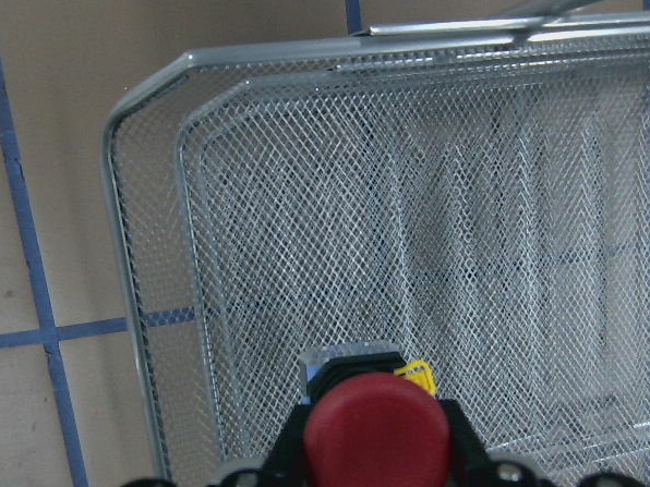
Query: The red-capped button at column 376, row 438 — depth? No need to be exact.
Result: ~13 centimetres
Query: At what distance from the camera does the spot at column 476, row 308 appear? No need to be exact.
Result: ~34 centimetres
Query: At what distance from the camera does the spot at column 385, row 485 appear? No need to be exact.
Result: ~13 centimetres
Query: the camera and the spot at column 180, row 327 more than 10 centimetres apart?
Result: Yes
